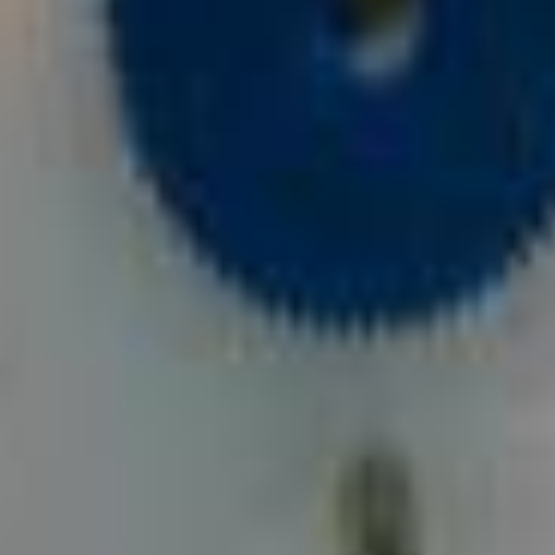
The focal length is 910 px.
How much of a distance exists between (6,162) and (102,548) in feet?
0.511

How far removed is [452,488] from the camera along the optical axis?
0.346m

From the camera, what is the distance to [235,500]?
0.337 meters

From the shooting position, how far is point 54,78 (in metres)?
0.297

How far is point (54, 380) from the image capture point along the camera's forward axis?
0.327 metres

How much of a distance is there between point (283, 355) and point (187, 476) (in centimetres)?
6.2

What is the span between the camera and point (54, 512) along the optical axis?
13.49 inches

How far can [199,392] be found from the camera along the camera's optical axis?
0.323 meters

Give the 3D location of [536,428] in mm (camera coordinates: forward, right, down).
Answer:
(338, 100, 58)

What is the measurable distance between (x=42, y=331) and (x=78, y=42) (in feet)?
0.345

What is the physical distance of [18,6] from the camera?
0.941 ft

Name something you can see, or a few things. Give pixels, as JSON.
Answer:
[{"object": "blue gear", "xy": [392, 42]}]

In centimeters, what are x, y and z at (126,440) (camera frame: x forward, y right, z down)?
(33.1, -5.6, 6.1)

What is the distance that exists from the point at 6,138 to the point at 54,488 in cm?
13.5

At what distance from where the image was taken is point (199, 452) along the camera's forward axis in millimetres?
331
